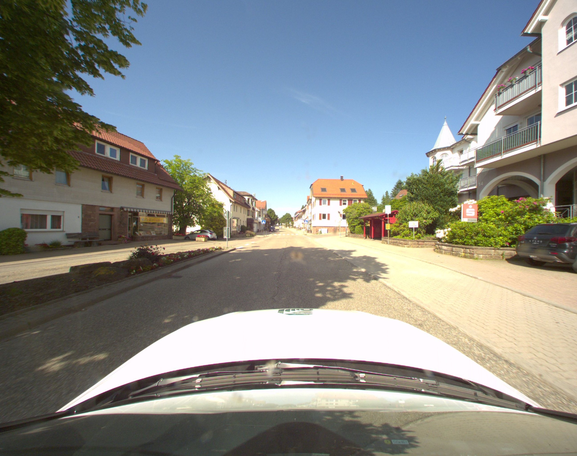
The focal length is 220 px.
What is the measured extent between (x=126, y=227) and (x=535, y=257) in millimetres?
24602

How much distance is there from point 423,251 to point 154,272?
13.2 meters

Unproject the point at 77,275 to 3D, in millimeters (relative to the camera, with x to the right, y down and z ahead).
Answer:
(-5850, 1319, 5864)

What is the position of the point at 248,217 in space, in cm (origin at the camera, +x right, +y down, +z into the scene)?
(-1013, -213, 5020)

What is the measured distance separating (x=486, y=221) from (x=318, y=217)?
32581mm

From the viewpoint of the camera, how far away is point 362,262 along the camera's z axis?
9368mm

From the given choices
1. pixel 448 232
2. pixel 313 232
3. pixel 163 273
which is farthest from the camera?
pixel 313 232

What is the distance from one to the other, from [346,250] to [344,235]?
63.4ft

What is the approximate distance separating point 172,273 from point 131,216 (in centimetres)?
1591

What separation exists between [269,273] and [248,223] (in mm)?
46680

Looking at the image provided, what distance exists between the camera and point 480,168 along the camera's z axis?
629 inches

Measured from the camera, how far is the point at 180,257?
943 cm

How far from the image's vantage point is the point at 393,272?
7.19m

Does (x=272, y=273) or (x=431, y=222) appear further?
(x=431, y=222)

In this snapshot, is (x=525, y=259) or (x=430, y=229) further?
(x=430, y=229)

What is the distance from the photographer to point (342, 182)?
46.8 metres

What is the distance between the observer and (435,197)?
17237 mm

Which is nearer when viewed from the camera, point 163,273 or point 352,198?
point 163,273

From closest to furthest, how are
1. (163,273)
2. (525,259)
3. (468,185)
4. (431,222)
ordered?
(163,273) → (525,259) → (431,222) → (468,185)

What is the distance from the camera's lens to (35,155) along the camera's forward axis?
4095 millimetres

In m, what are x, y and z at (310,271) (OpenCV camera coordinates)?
(0.63, 1.54, 7.51)

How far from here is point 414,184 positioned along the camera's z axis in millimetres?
18438

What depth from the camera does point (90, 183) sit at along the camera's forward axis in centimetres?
1542
